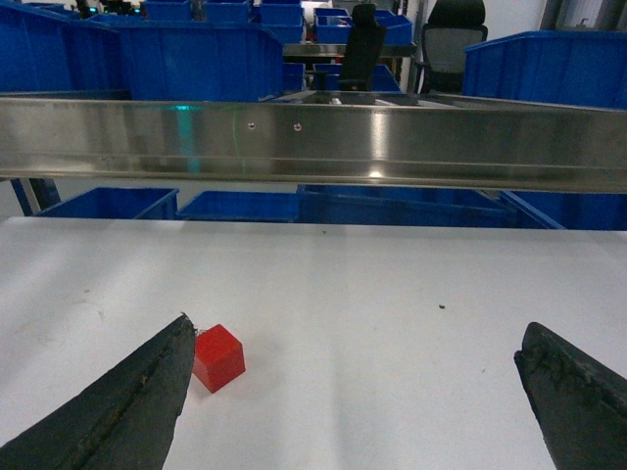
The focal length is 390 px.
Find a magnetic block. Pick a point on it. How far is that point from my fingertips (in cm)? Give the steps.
Where the fingertips would meet: pixel (358, 332), depth ≈ 10.1 cm
Magnetic block: pixel (218, 356), depth ≈ 31.9 cm
Ahead = object depth − fingertip depth = 31.9 − 10.1 = 21.8 cm
Right of the fingertips ≈ -9.4 cm
Down from the fingertips ≈ 7.0 cm
Distance = √(ahead² + right² + down²) = √(21.8² + (-9.4)² + 7.0²) = 24.8 cm
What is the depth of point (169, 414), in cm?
8.7
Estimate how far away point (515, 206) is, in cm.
88.0
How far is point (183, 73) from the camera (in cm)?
94.3
